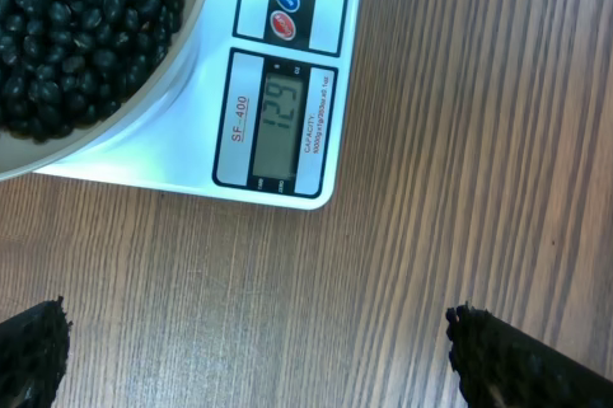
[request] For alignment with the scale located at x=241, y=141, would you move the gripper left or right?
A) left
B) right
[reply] A)
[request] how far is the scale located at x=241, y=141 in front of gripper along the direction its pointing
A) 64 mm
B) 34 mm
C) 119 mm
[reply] C)
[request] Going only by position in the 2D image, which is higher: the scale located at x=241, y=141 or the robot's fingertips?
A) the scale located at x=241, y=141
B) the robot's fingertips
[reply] A)
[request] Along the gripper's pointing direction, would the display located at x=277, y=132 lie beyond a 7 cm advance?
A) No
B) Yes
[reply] B)
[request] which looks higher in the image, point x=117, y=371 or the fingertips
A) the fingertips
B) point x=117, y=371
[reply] A)
